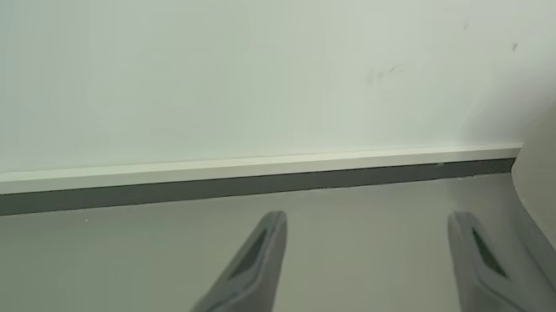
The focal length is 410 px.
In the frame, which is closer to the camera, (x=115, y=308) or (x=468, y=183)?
(x=115, y=308)

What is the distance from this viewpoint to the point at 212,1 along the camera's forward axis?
446 millimetres

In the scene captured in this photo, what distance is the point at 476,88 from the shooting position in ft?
1.856

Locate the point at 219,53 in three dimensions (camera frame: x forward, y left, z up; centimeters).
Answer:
(48.6, 6.2, 11.3)

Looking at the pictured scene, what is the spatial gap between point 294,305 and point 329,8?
0.356m

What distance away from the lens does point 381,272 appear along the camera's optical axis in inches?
21.18

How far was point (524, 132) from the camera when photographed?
642mm

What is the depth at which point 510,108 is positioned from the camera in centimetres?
60.2

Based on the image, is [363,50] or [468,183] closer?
[363,50]

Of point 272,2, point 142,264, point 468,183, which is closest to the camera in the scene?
point 272,2

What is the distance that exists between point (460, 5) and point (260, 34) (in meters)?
0.244

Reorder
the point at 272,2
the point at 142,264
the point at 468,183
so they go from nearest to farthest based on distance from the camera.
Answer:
the point at 272,2, the point at 142,264, the point at 468,183

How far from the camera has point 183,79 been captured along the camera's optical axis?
50.2cm

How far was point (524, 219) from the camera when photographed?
1.648 ft

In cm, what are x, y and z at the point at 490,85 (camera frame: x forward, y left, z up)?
(56.6, -31.3, 10.7)

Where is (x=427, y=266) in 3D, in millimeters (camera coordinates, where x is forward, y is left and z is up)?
(545, -210, -158)

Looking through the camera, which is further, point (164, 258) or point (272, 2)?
point (164, 258)

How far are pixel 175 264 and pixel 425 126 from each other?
402 millimetres

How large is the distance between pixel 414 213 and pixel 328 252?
0.159 meters

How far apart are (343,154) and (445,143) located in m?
0.176

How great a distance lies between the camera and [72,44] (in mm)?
460

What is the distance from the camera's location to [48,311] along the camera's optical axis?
49.7 centimetres

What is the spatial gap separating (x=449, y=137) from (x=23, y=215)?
61.0 cm
